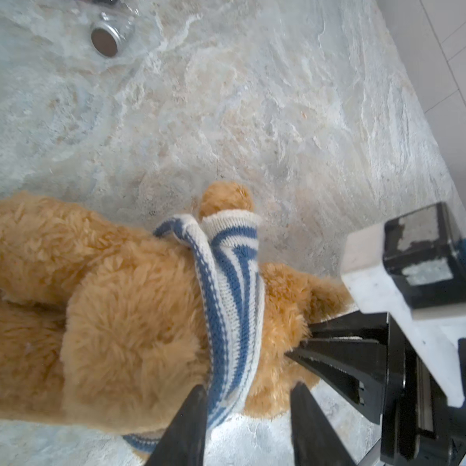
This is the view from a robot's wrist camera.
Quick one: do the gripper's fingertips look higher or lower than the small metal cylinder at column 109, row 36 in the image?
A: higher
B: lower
B
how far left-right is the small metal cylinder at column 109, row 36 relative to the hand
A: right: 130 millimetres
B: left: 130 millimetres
B
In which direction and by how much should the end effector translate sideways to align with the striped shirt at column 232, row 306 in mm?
Left: 8 millimetres.
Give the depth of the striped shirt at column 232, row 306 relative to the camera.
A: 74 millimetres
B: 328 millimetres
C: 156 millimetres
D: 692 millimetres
C
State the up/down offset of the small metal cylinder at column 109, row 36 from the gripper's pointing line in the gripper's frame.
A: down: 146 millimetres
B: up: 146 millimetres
B
